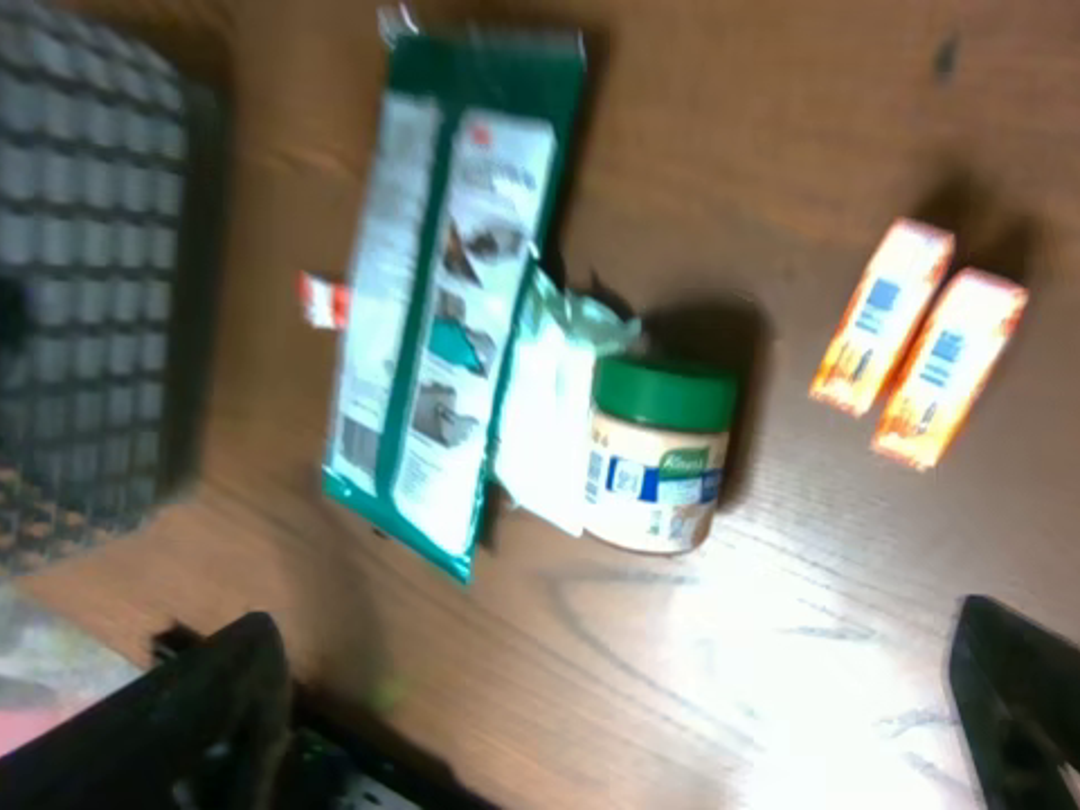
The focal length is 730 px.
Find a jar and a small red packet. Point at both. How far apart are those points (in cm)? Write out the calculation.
Jar: pixel (662, 415), depth ≈ 31.7 cm
Small red packet: pixel (973, 322), depth ≈ 26.9 cm
Gap across the image ≈ 11.7 cm
Depth gap = 31.7 - 26.9 = 4.8 cm
Straight-line distance = sqrt(gap across the image^2 + depth gap^2) = sqrt(11.7^2 + 4.8^2) = 12.6 cm
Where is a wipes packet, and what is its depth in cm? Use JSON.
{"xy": [482, 88], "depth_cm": 38.3}
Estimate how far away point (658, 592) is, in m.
0.40
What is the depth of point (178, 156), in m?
0.47
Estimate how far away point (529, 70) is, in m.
0.37
